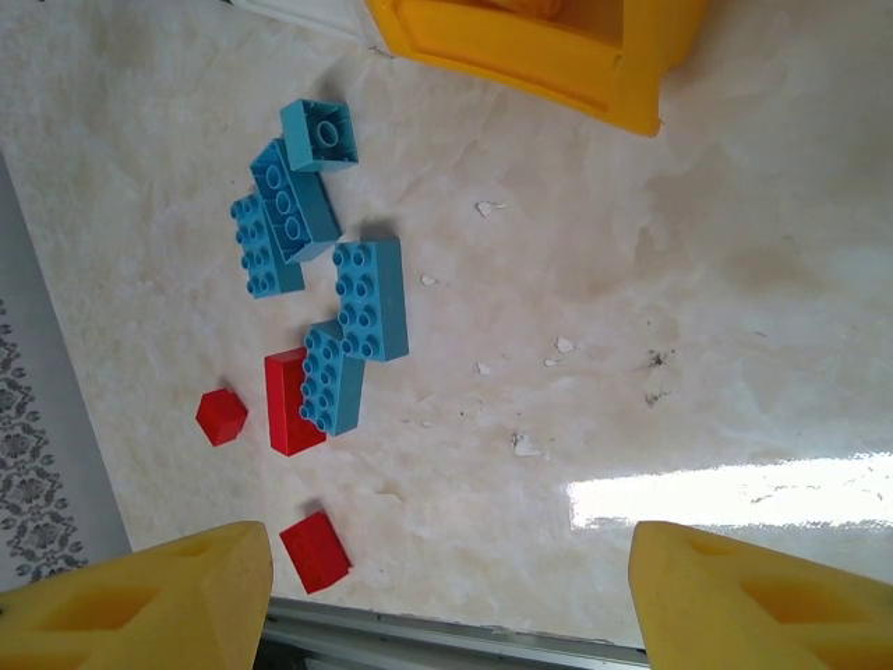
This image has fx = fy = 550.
Q: In its own camera frame, must the tool tip rise or drop to point straight at the orange bin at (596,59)?
A: up
Q: What advance is still needed to bring the fingertips level with the orange bin?
A: approximately 12.1 centimeters
Q: Please say distance from gripper finger tip until the blue lego at (370,265).
A: approximately 20.8 centimeters
Q: how do i move the hand so it points straight at the blue brick at (299,210), left/right and up/down
A: left 8.1 centimeters; up 0.6 centimeters
Q: How far must you still advance to be level with the blue brick at (299,210)?
A: approximately 23.6 centimeters
Q: lateral offset of the orange bin from the end effector's fingertips.
A: right 4.6 centimeters
